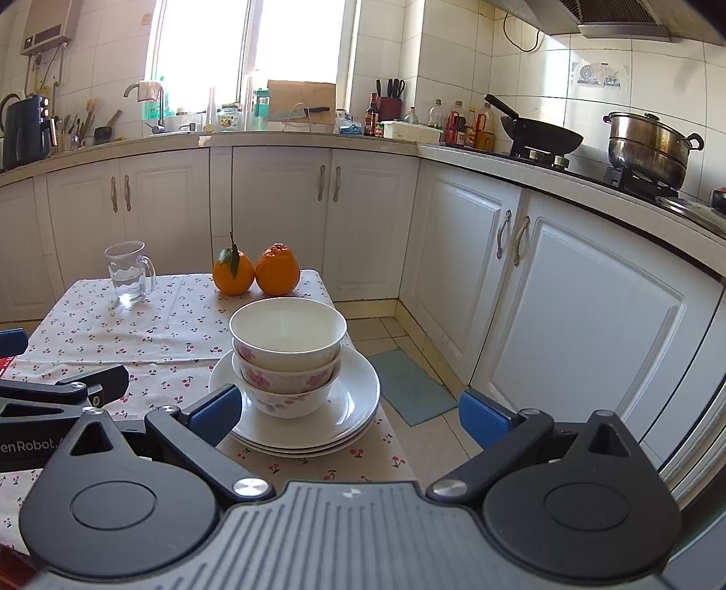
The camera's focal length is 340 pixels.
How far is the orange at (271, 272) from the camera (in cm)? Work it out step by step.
Physical size: about 7.8 cm
Edges: (257, 280), (296, 260)
Size in pixels = sqrt((296 - 257)^2 + (280 - 260)^2) = 44 px
Depth = focal length * physical size / size in pixels = 340 * 7.8 / 44 = 60.3 cm
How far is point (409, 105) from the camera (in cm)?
141.3
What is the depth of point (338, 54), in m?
1.437
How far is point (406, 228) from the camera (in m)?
1.441
